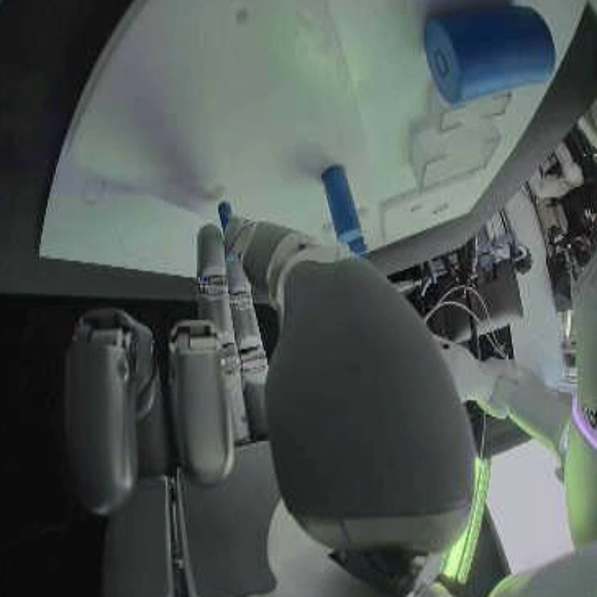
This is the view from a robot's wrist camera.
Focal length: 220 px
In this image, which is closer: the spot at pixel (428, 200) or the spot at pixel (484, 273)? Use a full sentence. Of the spot at pixel (428, 200) and the spot at pixel (484, 273), the camera is closer to the spot at pixel (428, 200).
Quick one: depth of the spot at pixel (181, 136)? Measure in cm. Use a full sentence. From where the picture was taken, the spot at pixel (181, 136) is about 9.1 centimetres away.
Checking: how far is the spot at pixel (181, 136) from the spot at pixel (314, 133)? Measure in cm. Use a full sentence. The straight-line distance between the spot at pixel (181, 136) and the spot at pixel (314, 133) is 7.3 centimetres.
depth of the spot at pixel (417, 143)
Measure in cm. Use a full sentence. The camera is separated from the spot at pixel (417, 143) by 13.7 centimetres.
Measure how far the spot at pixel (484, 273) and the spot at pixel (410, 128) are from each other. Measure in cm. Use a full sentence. The segment joining the spot at pixel (484, 273) and the spot at pixel (410, 128) has a length of 161.8 centimetres.
